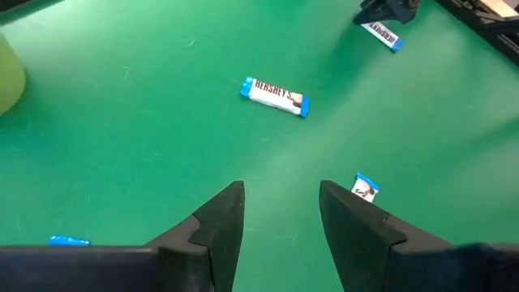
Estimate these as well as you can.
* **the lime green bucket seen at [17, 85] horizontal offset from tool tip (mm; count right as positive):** -265
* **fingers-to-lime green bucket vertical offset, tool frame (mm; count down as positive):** -24
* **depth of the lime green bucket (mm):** 272
